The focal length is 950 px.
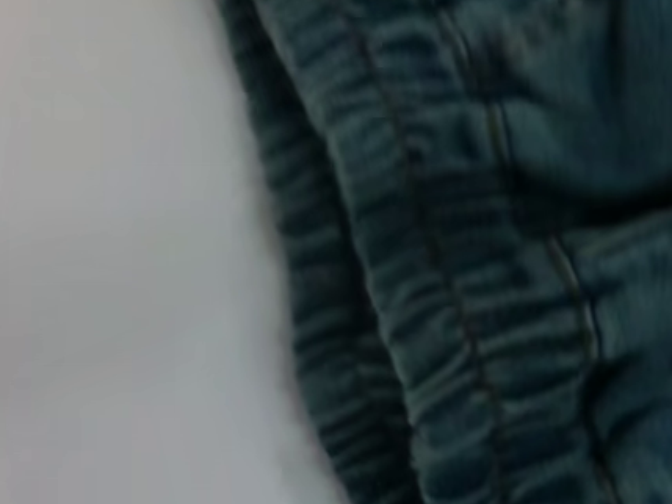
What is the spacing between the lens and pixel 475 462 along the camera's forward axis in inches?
7.92

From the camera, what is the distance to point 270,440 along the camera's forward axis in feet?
0.71

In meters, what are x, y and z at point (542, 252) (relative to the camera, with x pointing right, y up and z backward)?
(0.043, 0.000, -0.201)

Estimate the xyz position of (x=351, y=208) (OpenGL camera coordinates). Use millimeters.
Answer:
(4, 10, -215)

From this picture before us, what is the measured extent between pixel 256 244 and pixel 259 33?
5.1 cm

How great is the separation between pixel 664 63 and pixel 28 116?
150 mm

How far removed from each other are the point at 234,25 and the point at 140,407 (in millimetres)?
94

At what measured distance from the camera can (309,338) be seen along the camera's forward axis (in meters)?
0.22

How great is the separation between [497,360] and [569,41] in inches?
3.07

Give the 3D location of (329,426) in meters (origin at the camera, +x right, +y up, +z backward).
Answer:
(-0.001, -0.039, -0.213)

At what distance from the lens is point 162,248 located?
0.23 m

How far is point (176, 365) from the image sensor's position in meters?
0.22

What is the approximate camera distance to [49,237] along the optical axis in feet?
0.75

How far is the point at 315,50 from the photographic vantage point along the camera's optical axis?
0.724 ft

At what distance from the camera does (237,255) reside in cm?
22.4

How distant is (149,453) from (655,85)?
142mm

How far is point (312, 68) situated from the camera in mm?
220

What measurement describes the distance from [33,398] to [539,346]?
0.379ft
